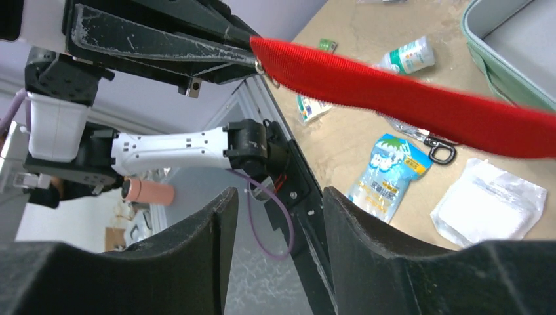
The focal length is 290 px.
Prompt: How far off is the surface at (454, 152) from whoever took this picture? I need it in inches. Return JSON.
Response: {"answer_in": 15.4}

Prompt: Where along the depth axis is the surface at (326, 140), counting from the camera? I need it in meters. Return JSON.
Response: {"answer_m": 0.549}

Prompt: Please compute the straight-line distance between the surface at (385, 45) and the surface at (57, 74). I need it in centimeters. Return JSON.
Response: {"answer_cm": 48.2}

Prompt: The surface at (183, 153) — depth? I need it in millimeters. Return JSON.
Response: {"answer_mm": 483}

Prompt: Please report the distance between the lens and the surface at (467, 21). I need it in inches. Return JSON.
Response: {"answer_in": 13.8}

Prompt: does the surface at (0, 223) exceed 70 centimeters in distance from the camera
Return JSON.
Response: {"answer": true}

